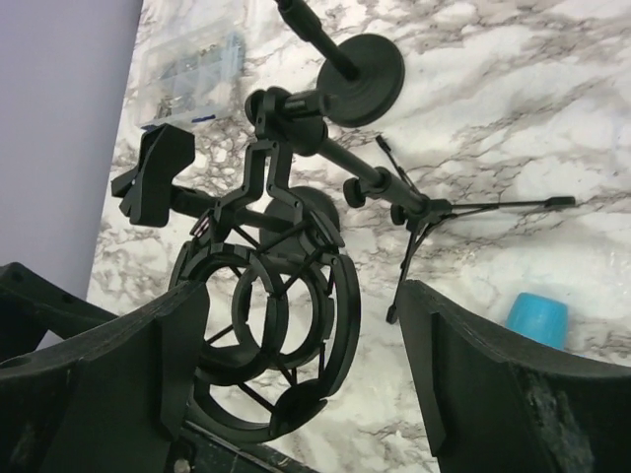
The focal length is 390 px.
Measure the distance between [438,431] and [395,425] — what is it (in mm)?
316

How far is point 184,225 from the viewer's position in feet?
1.944

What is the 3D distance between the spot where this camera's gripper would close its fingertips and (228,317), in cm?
40.1

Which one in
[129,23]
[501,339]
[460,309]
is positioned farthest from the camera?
[129,23]

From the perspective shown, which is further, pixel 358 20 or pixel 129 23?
pixel 129 23

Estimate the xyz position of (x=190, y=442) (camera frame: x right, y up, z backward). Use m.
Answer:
(-0.175, -0.281, -0.527)

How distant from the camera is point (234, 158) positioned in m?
0.555

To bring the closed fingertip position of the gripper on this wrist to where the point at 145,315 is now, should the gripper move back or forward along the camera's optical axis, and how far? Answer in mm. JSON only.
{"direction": "back", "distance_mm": 44}

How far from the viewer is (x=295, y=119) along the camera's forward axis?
0.518ft

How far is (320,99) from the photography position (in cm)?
14.7

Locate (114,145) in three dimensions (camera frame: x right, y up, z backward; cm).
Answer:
(-40.5, 18.6, -76.5)

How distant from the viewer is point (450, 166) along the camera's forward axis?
0.391 meters

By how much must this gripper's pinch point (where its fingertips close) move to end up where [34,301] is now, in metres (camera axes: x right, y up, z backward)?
(-0.175, -0.020, -0.094)

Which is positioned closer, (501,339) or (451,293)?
(501,339)

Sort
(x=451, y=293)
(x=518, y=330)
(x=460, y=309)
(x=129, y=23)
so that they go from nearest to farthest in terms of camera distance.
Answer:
(x=460, y=309)
(x=518, y=330)
(x=451, y=293)
(x=129, y=23)

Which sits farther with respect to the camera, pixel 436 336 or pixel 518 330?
pixel 518 330

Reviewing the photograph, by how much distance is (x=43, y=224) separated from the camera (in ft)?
2.221

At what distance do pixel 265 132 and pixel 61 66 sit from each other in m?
0.729

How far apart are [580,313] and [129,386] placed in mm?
350

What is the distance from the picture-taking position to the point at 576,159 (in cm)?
33.4

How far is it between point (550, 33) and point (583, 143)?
0.113 m

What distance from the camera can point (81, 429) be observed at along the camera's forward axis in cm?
7.1

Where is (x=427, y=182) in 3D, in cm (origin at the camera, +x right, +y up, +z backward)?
(11.3, 5.8, -40.1)

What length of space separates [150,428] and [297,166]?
0.419 meters

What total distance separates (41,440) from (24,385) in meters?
0.011

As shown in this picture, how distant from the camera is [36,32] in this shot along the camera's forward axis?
2.117ft

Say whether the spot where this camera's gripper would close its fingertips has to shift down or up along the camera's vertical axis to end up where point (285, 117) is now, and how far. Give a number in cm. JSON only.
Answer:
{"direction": "up", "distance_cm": 6.9}
